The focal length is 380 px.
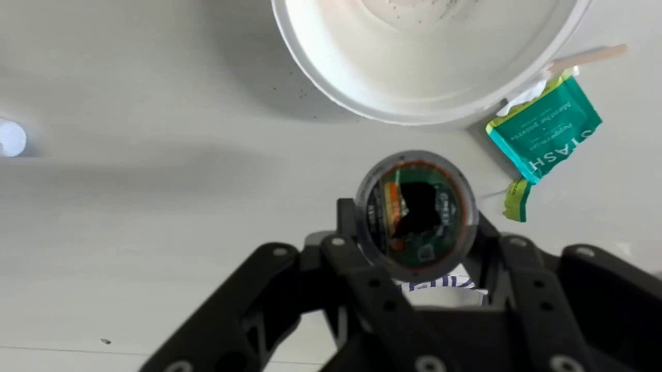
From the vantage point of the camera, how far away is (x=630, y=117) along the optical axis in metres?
0.274

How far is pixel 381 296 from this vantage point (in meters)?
0.091

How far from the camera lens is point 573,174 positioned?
1.010 ft

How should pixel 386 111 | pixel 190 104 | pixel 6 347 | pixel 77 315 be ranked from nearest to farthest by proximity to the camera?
pixel 386 111
pixel 190 104
pixel 77 315
pixel 6 347

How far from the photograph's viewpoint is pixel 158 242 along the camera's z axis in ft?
1.237

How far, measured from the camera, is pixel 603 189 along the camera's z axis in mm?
317

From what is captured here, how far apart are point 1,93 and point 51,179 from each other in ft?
0.264

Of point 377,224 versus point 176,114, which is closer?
point 377,224

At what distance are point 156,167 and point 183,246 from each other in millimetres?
98

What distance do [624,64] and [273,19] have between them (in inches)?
9.09

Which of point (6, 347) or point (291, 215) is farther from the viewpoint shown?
point (6, 347)

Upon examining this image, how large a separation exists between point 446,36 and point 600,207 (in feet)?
0.711

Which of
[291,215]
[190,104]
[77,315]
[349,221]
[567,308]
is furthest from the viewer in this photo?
[77,315]

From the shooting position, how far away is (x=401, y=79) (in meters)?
0.231

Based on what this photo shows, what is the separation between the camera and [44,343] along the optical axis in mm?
509

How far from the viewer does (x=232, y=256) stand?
38.7cm

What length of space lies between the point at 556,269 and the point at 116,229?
37.3 centimetres

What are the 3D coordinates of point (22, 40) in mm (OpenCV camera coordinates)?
(-206, -98, 251)

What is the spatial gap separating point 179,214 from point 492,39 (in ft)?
0.954

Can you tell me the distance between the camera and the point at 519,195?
306mm

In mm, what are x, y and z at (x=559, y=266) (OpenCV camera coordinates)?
(72, 25, 121)

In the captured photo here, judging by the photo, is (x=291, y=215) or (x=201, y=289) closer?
(x=291, y=215)

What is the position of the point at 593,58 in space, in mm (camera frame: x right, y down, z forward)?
(169, -84, 247)
